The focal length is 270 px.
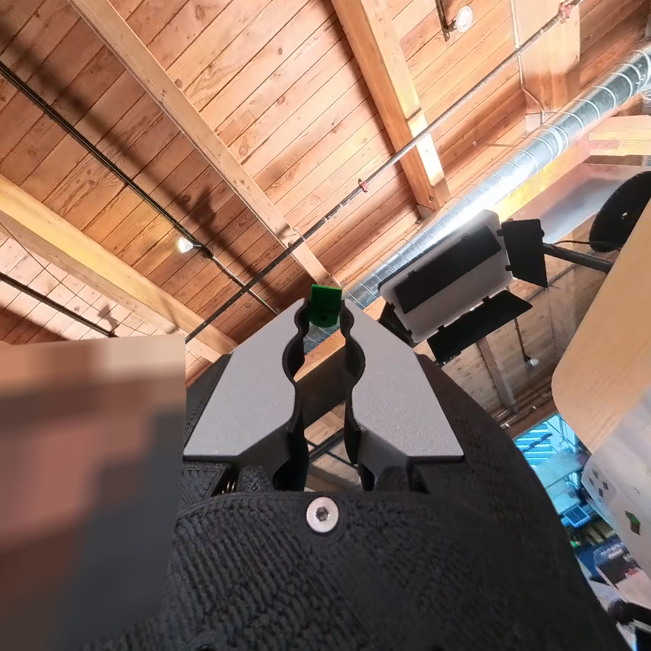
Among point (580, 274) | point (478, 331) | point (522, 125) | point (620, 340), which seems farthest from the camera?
point (580, 274)

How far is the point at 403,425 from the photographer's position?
0.071 metres

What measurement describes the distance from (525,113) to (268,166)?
2.456m

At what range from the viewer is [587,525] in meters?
4.765

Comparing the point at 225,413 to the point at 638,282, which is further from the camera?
the point at 638,282

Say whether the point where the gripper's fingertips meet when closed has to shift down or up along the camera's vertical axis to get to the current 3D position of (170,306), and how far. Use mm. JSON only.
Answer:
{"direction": "up", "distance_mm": 154}

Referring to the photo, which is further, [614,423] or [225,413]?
[614,423]

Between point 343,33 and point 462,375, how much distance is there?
455.1cm

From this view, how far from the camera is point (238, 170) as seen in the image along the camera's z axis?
183.1 cm

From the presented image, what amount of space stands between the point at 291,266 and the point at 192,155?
3.798ft

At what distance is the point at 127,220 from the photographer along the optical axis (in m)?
2.119

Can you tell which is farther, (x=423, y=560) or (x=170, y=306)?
(x=170, y=306)

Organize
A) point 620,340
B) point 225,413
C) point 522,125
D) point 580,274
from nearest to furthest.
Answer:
point 225,413
point 620,340
point 522,125
point 580,274

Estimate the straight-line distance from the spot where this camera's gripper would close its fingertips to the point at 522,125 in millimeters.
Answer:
3636

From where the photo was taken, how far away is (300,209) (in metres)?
2.450

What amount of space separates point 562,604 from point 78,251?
8.581 feet

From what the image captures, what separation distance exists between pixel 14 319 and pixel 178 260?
1372 mm

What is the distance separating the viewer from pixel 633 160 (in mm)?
2209

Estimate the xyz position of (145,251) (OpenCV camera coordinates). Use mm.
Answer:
(-1494, -614, 2273)

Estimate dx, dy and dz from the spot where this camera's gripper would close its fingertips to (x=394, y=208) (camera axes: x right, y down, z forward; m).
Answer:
(0.682, -1.144, 2.545)

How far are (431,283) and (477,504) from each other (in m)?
0.579

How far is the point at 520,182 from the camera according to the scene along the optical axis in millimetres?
1982

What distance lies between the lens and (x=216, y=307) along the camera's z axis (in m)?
2.718

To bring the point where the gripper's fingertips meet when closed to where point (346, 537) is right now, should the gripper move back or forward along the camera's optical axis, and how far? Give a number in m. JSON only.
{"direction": "back", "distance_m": 0.106}

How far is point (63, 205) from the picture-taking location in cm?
196.4

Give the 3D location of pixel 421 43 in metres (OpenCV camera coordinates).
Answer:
(0.720, -2.119, 2.053)

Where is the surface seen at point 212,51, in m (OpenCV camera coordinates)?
(-0.733, -1.771, 1.765)
